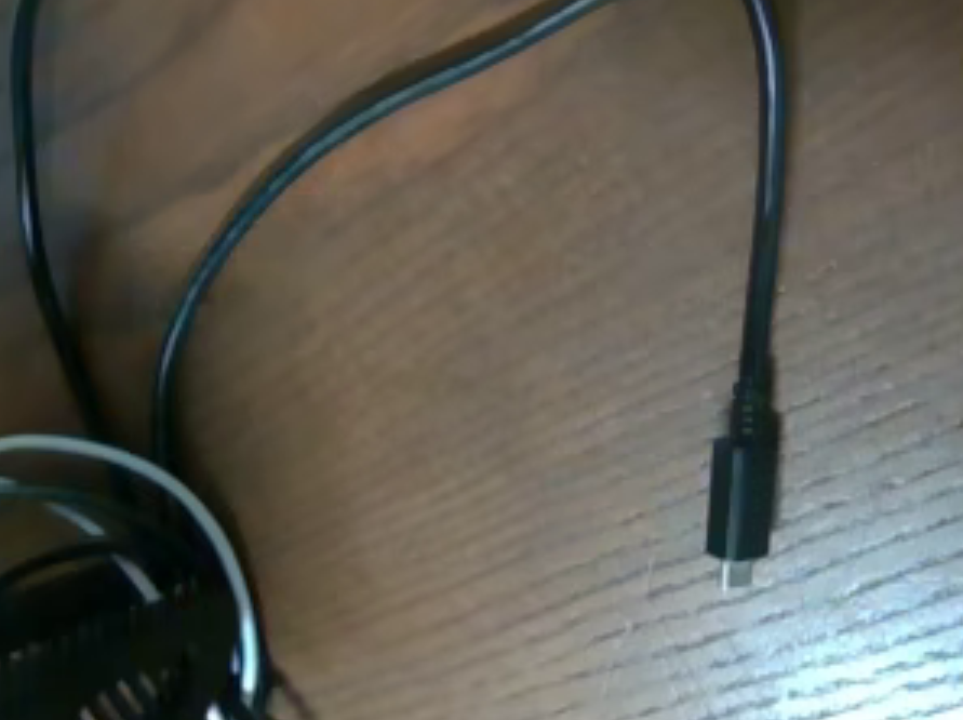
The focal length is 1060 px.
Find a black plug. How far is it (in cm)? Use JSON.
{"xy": [744, 452], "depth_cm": 18.7}
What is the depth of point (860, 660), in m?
0.192
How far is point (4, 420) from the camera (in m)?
0.265
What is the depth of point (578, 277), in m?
0.193
